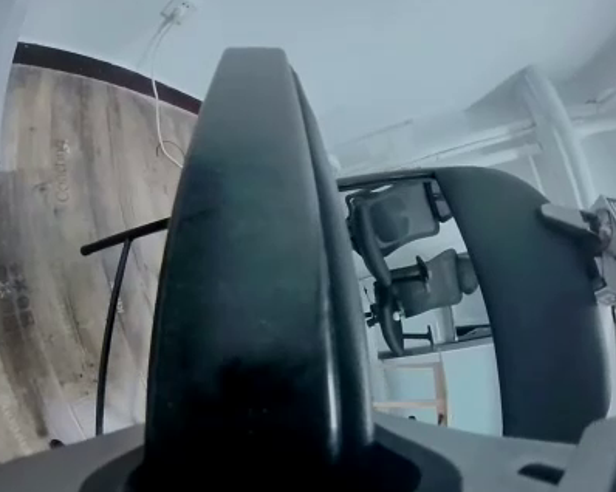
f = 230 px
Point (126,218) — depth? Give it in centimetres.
57.9 centimetres
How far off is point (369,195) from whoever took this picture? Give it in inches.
66.8 inches
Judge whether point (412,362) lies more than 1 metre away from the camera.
yes
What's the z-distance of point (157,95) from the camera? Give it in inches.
31.8 inches
